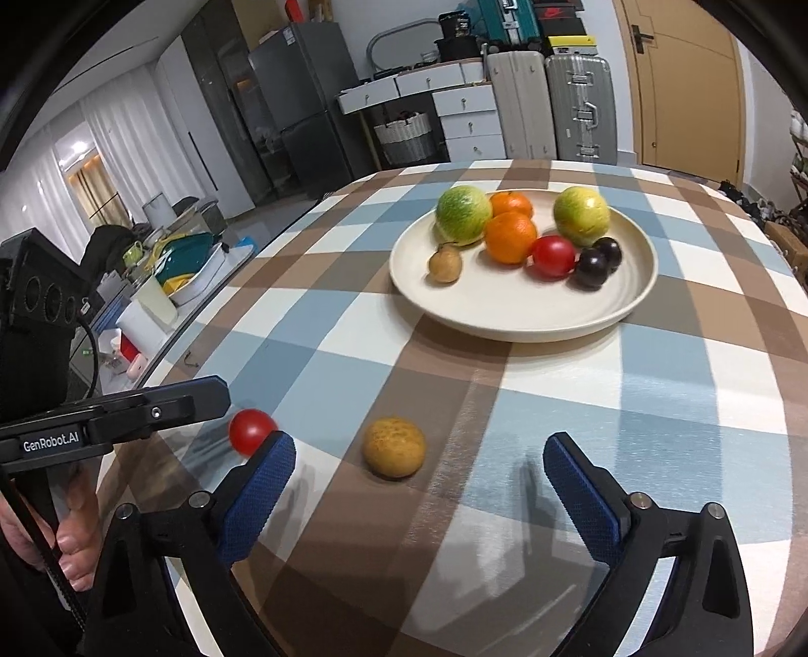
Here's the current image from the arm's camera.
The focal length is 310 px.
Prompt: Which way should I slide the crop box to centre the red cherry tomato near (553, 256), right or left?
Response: Right

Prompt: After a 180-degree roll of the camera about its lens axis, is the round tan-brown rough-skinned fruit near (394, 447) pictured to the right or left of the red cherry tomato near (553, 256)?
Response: Right

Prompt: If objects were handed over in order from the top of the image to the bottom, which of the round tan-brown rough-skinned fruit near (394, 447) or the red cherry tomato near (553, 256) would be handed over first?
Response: The red cherry tomato

